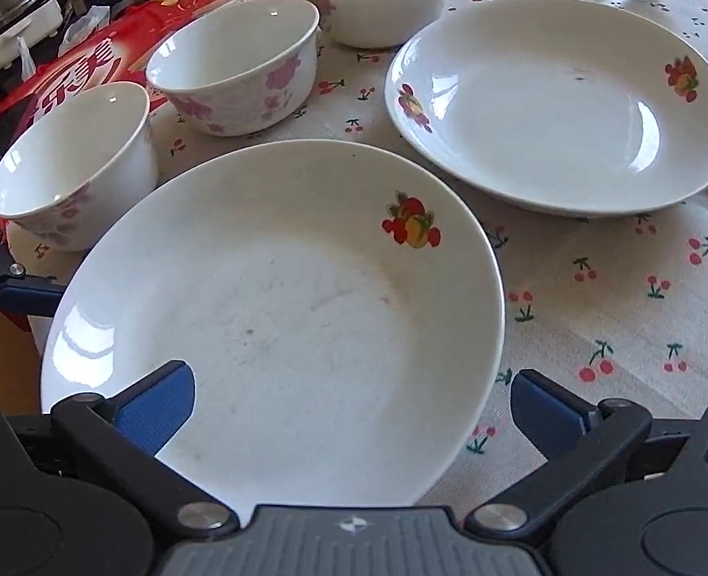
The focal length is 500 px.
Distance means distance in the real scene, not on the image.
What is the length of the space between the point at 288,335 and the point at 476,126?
0.489 feet

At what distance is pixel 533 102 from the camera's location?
0.840ft

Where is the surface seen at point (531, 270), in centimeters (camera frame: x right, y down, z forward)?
(7.3, -0.6, 19.9)

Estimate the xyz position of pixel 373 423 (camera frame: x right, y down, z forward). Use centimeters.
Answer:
(0.7, 4.7, 17.2)

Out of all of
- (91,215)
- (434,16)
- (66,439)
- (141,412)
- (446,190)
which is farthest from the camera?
(434,16)

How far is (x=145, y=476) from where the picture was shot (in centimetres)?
6.6

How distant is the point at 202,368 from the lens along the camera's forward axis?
19.8cm

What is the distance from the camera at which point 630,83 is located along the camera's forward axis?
24.5 centimetres

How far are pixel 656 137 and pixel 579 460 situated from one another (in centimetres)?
22.6

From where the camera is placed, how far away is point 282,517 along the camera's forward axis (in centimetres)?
5.9

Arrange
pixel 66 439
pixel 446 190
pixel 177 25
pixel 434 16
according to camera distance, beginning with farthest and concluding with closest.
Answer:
pixel 177 25 → pixel 434 16 → pixel 446 190 → pixel 66 439

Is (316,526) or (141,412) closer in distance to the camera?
(316,526)

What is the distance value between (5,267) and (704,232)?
0.323 metres

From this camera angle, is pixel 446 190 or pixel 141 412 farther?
pixel 446 190

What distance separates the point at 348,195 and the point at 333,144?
0.024 meters

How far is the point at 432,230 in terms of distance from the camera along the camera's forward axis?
0.634 ft

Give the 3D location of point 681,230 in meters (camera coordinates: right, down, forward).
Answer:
(0.148, -0.023, 0.192)

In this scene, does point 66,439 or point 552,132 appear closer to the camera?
point 66,439

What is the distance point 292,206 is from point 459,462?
0.432ft

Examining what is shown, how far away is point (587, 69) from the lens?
0.258 metres

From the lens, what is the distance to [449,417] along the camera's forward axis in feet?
0.478

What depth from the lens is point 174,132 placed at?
1.005ft
